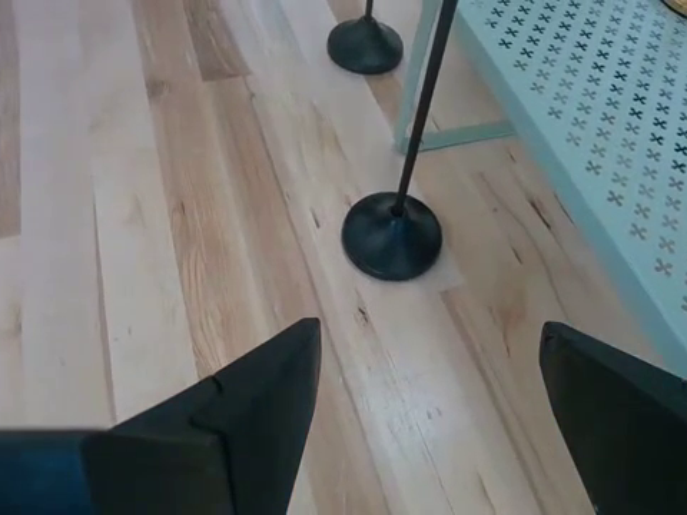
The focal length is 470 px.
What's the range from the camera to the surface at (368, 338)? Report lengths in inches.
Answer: 11.0 inches.
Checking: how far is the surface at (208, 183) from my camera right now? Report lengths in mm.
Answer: 334 millimetres.
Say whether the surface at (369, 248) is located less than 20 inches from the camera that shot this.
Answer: Yes.
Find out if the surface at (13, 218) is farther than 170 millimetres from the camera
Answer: Yes.
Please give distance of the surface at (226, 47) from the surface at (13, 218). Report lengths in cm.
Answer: 21.1 centimetres.
